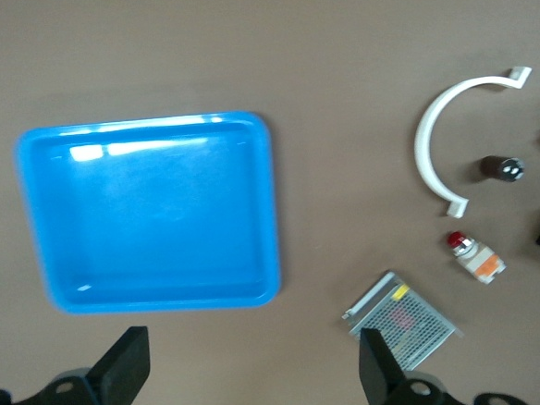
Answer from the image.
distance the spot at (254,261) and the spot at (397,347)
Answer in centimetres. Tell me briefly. The straight-line distance between the spot at (254,261) and the spot at (397,347) is 23.5cm.
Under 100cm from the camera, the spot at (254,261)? yes
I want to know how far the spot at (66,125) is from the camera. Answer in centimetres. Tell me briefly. The camera is separated from the spot at (66,125) by 49.1cm.
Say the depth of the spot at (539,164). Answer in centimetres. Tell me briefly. The camera sees the spot at (539,164) at a depth of 46.9cm.
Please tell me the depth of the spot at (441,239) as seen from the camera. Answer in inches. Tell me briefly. The camera sees the spot at (441,239) at a depth of 19.5in.
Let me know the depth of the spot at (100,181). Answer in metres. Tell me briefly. From the lens, the spot at (100,181) is about 0.503m away.
